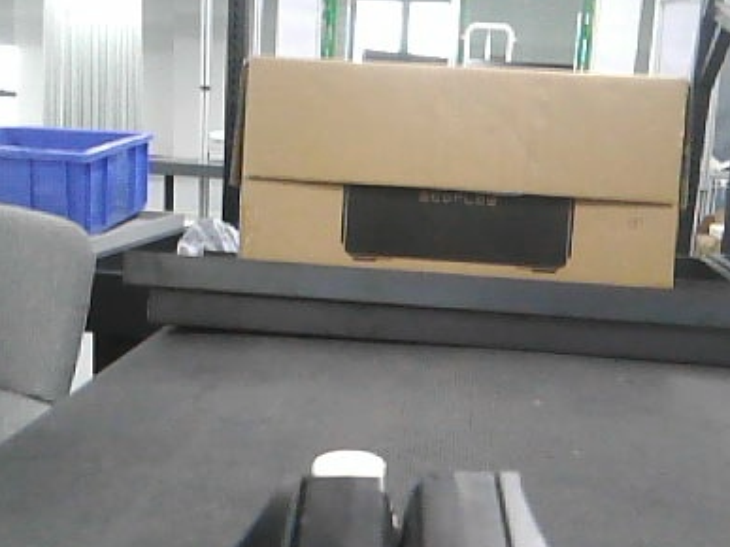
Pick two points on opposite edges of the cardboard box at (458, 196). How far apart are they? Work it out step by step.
Real size ≈ 21.0 cm
Edges: (454, 272), (467, 68)
Apparent size = sqrt((467 - 454)^2 + (272 - 68)^2) = 204 px
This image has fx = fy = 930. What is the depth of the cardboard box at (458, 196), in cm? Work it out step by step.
Distance = focal length * real size / apparent size = 930 * 21.0 / 204 = 95.7 cm
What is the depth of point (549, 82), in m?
0.950
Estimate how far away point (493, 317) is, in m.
0.955
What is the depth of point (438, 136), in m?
0.924
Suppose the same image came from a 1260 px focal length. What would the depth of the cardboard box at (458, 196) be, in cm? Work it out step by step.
Distance = focal length * real size / apparent size = 1260 * 21.0 / 204 = 129.7 cm
